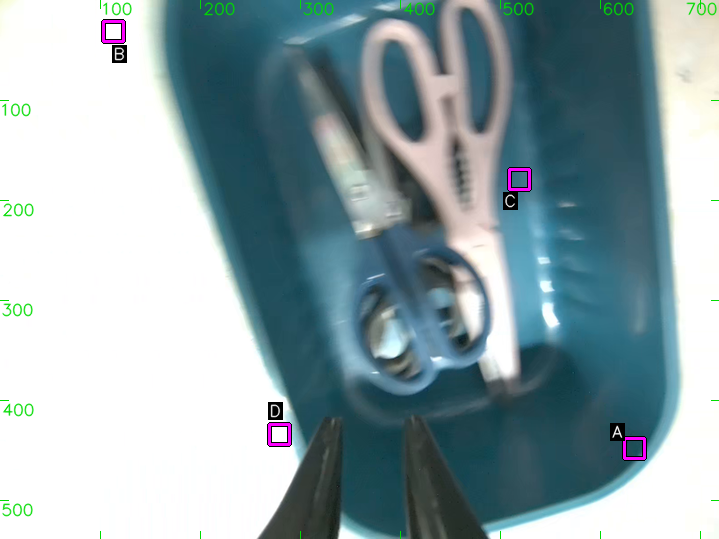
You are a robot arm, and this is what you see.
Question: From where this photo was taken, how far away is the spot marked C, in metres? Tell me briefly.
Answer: Looks like 0.167 meters.

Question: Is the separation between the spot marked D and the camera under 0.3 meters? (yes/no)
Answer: Yes

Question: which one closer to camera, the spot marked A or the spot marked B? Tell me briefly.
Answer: Closer: the spot marked A

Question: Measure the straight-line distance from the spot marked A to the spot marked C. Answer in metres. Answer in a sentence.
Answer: I'd say 0.129 meters.

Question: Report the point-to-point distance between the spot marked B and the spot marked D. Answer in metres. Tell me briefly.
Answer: Looks like 0.233 meters.

